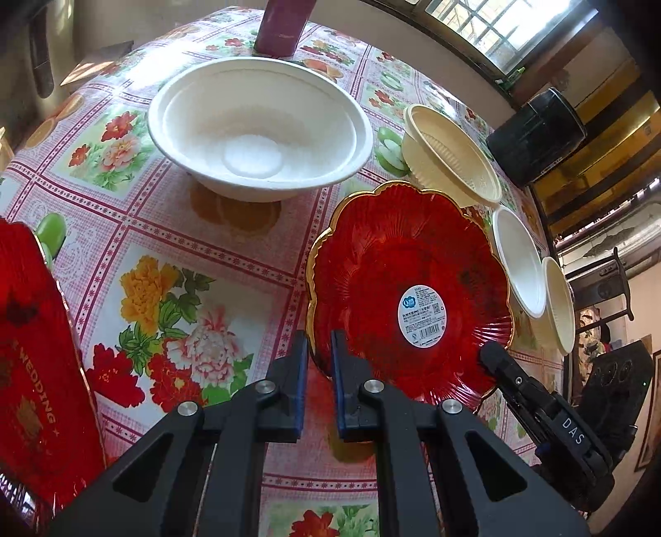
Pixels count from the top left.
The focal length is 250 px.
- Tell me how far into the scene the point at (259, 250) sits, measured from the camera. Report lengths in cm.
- 15.9 centimeters
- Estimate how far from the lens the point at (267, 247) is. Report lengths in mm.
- 161 millimeters
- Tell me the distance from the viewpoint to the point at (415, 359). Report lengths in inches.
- 6.1 inches
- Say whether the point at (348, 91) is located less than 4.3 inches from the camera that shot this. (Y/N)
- N
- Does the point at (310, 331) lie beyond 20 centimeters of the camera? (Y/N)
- N
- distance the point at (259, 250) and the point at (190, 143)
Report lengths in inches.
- 3.9 inches
